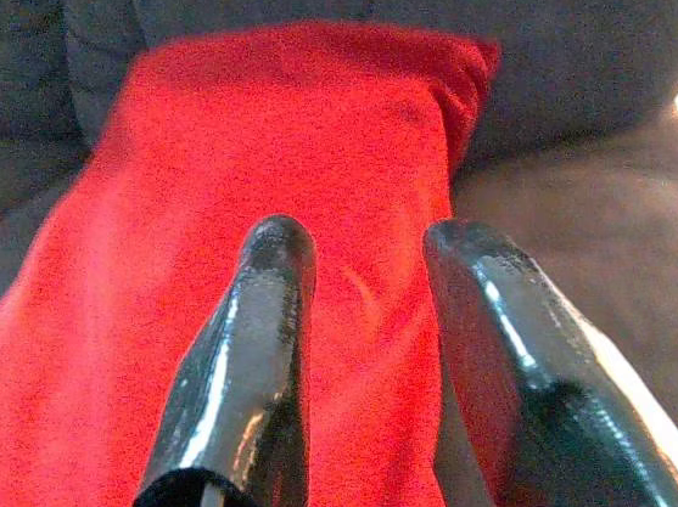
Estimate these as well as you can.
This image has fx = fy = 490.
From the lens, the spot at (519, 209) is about 0.411 meters away.
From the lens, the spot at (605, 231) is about 0.375 meters away.
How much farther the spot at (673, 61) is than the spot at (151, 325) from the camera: 0.125 meters.
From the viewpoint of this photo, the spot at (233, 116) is 0.417 meters away.
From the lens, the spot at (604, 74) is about 0.421 meters away.
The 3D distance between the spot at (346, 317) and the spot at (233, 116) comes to 0.219 meters.
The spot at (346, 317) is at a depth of 0.300 meters.
